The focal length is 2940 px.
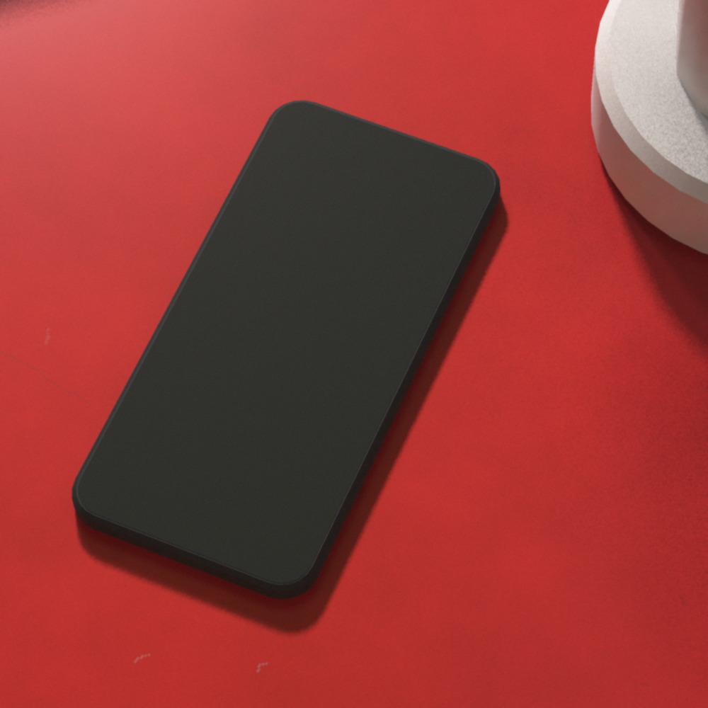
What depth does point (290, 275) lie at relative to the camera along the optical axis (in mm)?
898

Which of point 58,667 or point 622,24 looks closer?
point 58,667

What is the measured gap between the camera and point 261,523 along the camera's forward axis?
2.807 feet

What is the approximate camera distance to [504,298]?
90.2 centimetres

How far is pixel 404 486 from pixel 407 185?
10.1 cm

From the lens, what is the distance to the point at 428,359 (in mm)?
891

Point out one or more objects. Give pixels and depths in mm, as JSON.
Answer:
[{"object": "phone", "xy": [287, 349], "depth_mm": 885}]

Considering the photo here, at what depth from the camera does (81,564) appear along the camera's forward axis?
0.859 metres

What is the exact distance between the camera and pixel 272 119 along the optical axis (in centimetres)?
92.7

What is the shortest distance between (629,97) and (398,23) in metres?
0.095

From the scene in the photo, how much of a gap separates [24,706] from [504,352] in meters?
0.181

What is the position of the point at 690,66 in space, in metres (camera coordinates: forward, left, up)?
(0.885, -0.101, 0.086)

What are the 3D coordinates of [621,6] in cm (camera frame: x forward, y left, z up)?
(91.3, -8.3, 10.8)

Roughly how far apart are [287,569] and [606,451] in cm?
10.3

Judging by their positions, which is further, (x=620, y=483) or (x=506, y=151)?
(x=506, y=151)

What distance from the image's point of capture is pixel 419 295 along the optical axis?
35.16 inches

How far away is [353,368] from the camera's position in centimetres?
88.1
